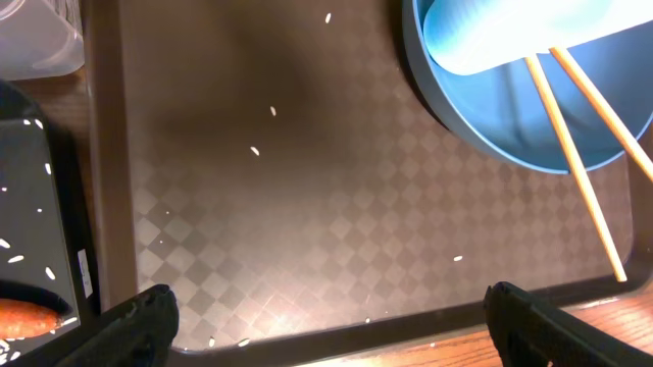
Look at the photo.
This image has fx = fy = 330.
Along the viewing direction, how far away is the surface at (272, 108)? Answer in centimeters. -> 20.7 centimeters.
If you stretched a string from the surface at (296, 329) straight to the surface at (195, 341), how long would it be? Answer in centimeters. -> 5.9 centimeters.
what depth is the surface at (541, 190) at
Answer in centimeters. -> 25.8 centimeters.
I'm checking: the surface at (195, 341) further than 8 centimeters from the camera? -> Yep.
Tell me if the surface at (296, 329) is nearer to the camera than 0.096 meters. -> Nope.
